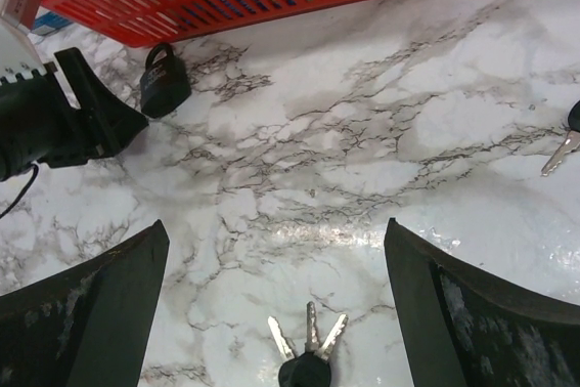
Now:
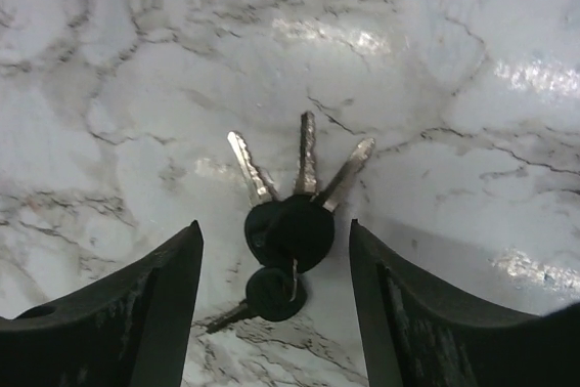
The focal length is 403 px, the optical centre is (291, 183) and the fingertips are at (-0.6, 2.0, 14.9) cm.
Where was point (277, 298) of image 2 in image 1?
out of view
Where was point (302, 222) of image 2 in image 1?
[309, 368]
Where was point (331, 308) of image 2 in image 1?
out of view
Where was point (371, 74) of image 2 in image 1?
[341, 278]
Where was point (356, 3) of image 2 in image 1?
[329, 243]
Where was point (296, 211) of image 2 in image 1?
[306, 361]
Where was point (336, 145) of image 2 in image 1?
[327, 320]
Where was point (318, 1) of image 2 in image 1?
[311, 243]
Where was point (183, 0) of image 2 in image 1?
[244, 246]
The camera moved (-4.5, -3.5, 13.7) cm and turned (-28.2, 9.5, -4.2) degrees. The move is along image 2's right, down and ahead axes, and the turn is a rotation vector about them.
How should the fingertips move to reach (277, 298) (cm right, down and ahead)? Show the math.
Match in image 1: out of view, so can't triangulate
Depth ≈ 18.2 cm
Right of the camera = (x - centre x) * depth / focal length = (277 - 291) * 18.2 / 403 = -0.6 cm
Down from the camera = (y - centre y) * depth / focal length = (298 - 183) * 18.2 / 403 = 5.2 cm
Offset = (right, down, depth) - fingertips = (-0.6, 5.2, 18.2) - (-0.6, 2.0, 14.9) = (0.0, 3.2, 3.3) cm
If I closed now, would that point be between the fingertips? no
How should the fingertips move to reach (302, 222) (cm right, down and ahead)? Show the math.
Match in image 1: (309, 368)
Lens distortion: small
Corrected for the turn = (309, 368) rotated by (28.2, -9.5, 4.2) degrees = (237, 157)
Disparity in x = 237 - 302 = -65 px
Pixels from centre = 237 - 291 = -54 px
Depth = (focal length * move right - pixels from centre * move ahead) / disparity = (403 * (-4.5) - (-54) * 13.7) / (-65) = (-1813.5 - (-739.8)) / (-65) = -1073.7 / (-65) = 16.5 cm
Right of the camera = (x - centre x) * depth / focal length = (302 - 291) * 16.5 / 403 = 0.5 cm
Down from the camera = (y - centre y) * depth / focal length = (222 - 183) * 16.5 / 403 = 1.6 cm
Offset = (right, down, depth) - fingertips = (0.5, 1.6, 16.5) - (-0.6, 2.0, 14.9) = (1.1, -0.4, 1.6) cm
If I closed now, would that point be between the fingertips? maybe
